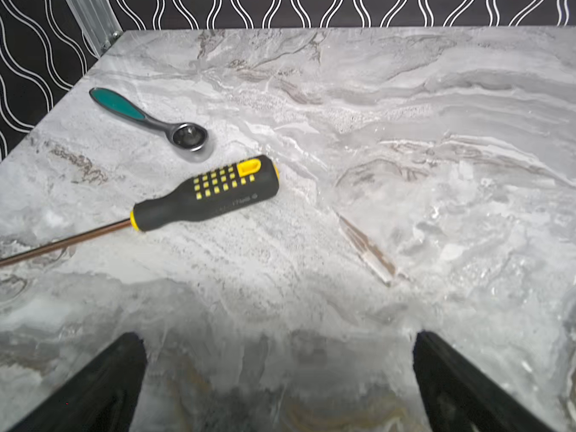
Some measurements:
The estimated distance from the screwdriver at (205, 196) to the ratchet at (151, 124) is 113 millimetres.
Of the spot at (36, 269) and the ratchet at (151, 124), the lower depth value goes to the spot at (36, 269).
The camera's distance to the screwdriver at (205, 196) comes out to 178 millimetres.
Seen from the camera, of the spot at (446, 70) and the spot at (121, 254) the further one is the spot at (446, 70).
